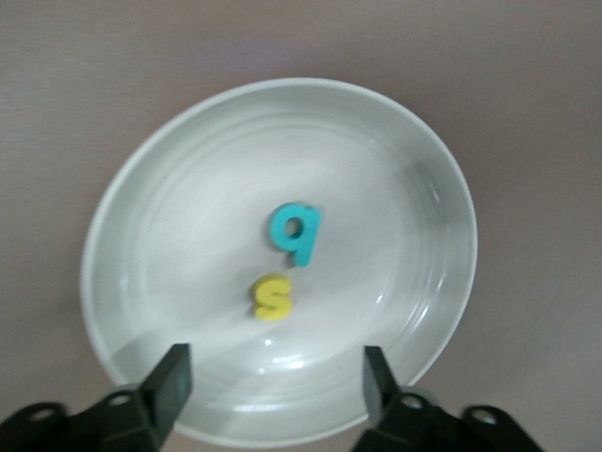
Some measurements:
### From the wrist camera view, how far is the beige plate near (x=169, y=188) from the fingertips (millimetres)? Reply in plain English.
94 mm in a straight line.

